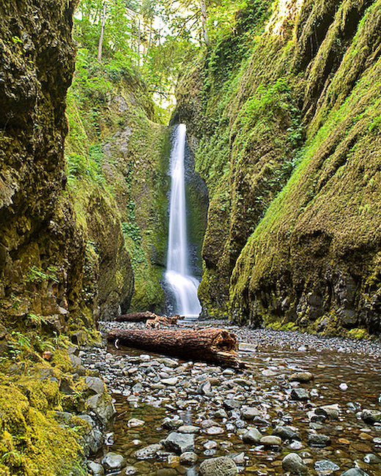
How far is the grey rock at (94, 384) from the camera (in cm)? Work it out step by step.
Edge pixels: (85, 385), (104, 385)
Real size ≈ 16.7 cm
Size in the image = 104 - 85 = 19 px
Focal length ≈ 290 px
Distance = focal length · real size / size in the image = 290 · 16.7 / 19 = 254.9 cm
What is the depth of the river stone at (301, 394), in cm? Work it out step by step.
Edge pixels: (290, 394), (309, 394)
Real size ≈ 20.2 cm
Size in the image = 309 - 290 = 19 px
Distance = focal length · real size / size in the image = 290 · 20.2 / 19 = 308.3 cm
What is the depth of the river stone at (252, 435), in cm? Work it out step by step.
Edge pixels: (242, 436), (262, 436)
Real size ≈ 14.9 cm
Size in the image = 262 - 242 = 20 px
Distance = focal length · real size / size in the image = 290 · 14.9 / 20 = 216.1 cm
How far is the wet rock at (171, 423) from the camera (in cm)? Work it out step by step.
Edge pixels: (162, 421), (183, 424)
Real size ≈ 17.0 cm
Size in the image = √((183 - 162)² + (424 - 421)²) = 21 px
Distance = focal length · real size / size in the image = 290 · 17.0 / 21 = 234.8 cm
